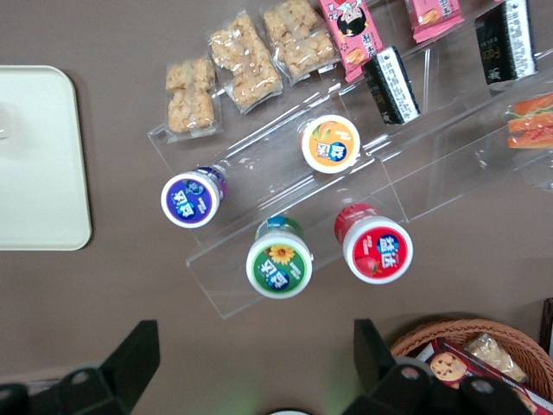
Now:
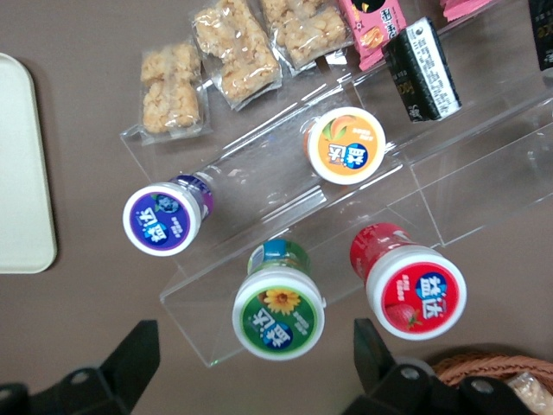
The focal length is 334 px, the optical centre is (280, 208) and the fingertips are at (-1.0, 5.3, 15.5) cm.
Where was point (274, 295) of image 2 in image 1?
[276, 250]
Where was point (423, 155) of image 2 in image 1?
[390, 151]
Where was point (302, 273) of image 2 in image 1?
[296, 236]
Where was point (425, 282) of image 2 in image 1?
[383, 241]
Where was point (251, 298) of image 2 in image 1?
[259, 252]
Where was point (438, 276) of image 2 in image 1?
[392, 236]
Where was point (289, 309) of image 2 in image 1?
[287, 260]
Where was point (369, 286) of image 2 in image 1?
[344, 245]
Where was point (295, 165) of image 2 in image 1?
[293, 159]
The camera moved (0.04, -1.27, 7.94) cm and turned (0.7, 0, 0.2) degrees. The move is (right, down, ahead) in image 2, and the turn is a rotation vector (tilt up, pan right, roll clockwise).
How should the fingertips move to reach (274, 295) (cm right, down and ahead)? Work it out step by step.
In image 1: (276, 250)
Lens distortion: small
With the camera's turn undone = (276, 250) rotated by (-0.7, 0, -0.2) degrees = (276, 254)
Disparity in y = 254 - 295 = -41 px
Pixels from centre = 254 - 208 = 46 px
Depth = (focal length · move down - pixels from centre · move ahead) / disparity = (334 · (-1.27) - 46 · 7.94) / (-41) = (-424.18 - 365.24) / (-41) = -789.42 / (-41) = 19.3 cm
Right of the camera = (x - centre x) · depth / focal length = (274 - 280) · 19.3 / 334 = -0.3 cm
Down from the camera = (y - centre y) · depth / focal length = (295 - 208) · 19.3 / 334 = 5.0 cm
From the fingertips = (right, down, depth) - fingertips = (-0.3, 5.0, 19.3) - (-1.0, 5.3, 15.5) = (0.7, -0.3, 3.8) cm
Between the fingers? no
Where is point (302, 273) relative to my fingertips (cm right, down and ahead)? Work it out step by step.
In image 1: (296, 236)
Lens distortion: small
With the camera's turn undone = (296, 236) rotated by (-0.7, 0, -0.2) degrees = (296, 240)
Disparity in y = 240 - 273 = -33 px
Pixels from centre = 240 - 208 = 32 px
Depth = (focal length · move down - pixels from centre · move ahead) / disparity = (334 · (-1.27) - 32 · 7.94) / (-33) = (-424.18 - 254.08) / (-33) = -678.26 / (-33) = 20.6 cm
Right of the camera = (x - centre x) · depth / focal length = (302 - 280) · 20.6 / 334 = 1.4 cm
Down from the camera = (y - centre y) · depth / focal length = (273 - 208) · 20.6 / 334 = 4.0 cm
From the fingertips = (right, down, depth) - fingertips = (1.4, 4.0, 20.6) - (-1.0, 5.3, 15.5) = (2.4, -1.3, 5.1) cm
Between the fingers? no
